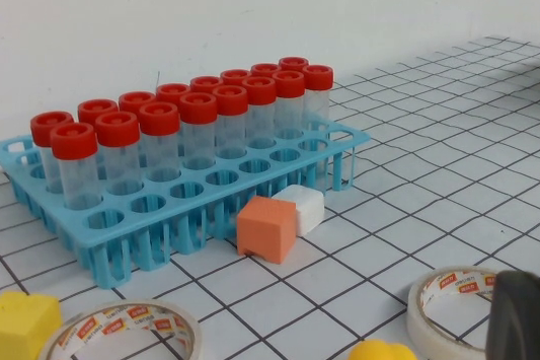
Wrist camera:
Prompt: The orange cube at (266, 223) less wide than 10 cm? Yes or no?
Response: yes

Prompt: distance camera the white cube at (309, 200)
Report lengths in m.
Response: It's about 0.512 m away.

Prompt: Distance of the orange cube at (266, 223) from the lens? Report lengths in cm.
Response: The depth is 46.8 cm.

